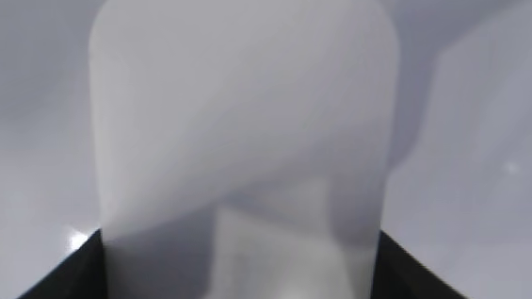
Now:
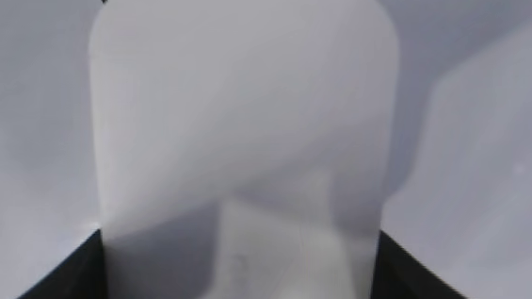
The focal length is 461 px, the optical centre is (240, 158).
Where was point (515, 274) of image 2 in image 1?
[493, 226]
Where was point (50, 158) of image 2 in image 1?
[45, 114]
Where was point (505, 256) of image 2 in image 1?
[483, 208]
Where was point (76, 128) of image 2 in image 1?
[71, 84]
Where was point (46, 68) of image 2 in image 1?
[42, 24]
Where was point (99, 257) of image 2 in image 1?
on the gripper
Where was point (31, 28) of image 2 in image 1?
out of view
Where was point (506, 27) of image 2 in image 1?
out of view
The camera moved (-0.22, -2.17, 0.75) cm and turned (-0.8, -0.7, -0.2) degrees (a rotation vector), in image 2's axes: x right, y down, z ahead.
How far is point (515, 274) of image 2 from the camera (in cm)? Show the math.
In image 1: (493, 226)
Lens distortion: small
Without the rotation = (493, 226) rotated by (0.8, 0.7, 0.2) degrees = (500, 221)
Parallax in y = 221 - 274 = -53 px
Pixels from centre = 221 - 158 = 63 px
Depth = (focal length × move down - pixels from centre × move ahead) / parallax = (461 × (-2.17) - 63 × 0.75) / (-53) = (-1000.37 - 47.25) / (-53) = -1047.62 / (-53) = 19.8 cm
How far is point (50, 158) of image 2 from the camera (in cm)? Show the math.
In image 1: (45, 114)
Lens distortion: small
Without the rotation = (45, 114) rotated by (0.8, 0.7, 0.2) degrees = (51, 107)
Parallax in y = 107 - 158 = -51 px
Pixels from centre = 107 - 158 = -51 px
Depth = (focal length × move down - pixels from centre × move ahead) / parallax = (461 × (-2.17) - (-51) × 0.75) / (-51) = (-1000.37 - (-38.25)) / (-51) = -962.12 / (-51) = 18.9 cm
